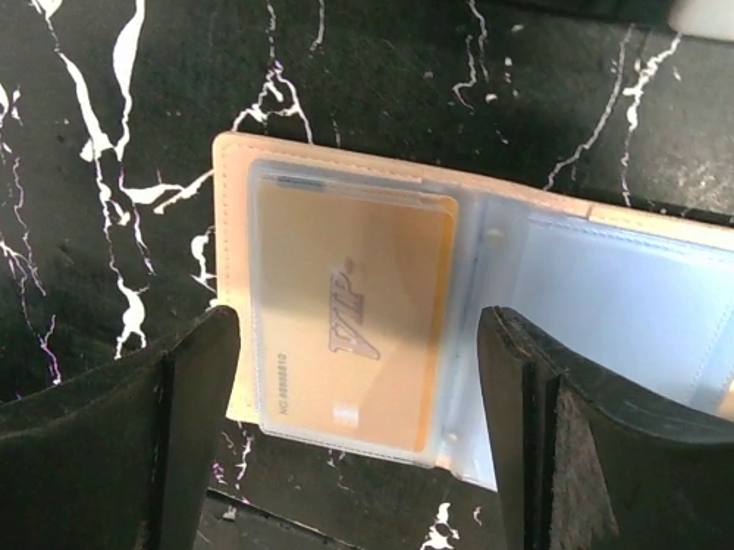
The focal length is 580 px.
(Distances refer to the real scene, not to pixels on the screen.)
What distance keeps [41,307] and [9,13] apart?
0.349 ft

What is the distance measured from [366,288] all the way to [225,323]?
44 millimetres

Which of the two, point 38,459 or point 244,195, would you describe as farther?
point 244,195

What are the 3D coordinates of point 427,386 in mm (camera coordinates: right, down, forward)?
(19, 34, 176)

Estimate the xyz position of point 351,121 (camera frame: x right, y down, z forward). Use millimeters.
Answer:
(-4, -41, 151)

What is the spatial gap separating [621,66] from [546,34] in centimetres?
1.8

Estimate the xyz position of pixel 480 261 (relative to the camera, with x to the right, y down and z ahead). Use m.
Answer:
(0.030, -0.004, 0.153)

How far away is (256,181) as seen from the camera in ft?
0.522

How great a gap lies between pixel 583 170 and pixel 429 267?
0.154 feet

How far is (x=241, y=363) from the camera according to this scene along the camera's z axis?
0.195 m

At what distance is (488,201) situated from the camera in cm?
14.6

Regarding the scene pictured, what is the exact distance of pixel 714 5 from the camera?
0.277 feet

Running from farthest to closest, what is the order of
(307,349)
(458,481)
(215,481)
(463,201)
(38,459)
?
(215,481) → (458,481) → (307,349) → (463,201) → (38,459)

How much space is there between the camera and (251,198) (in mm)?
162

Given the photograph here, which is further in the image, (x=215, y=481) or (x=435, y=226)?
(x=215, y=481)

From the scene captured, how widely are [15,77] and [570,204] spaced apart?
16.7cm

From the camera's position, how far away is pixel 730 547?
49 millimetres

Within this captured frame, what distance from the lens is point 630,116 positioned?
130 mm

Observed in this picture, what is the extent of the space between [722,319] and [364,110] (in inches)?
4.13

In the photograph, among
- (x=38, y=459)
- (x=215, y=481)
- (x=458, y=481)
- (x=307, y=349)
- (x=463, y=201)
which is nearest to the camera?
(x=38, y=459)

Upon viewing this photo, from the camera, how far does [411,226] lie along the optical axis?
0.153 m

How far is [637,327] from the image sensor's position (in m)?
0.149

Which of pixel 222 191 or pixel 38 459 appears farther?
pixel 222 191
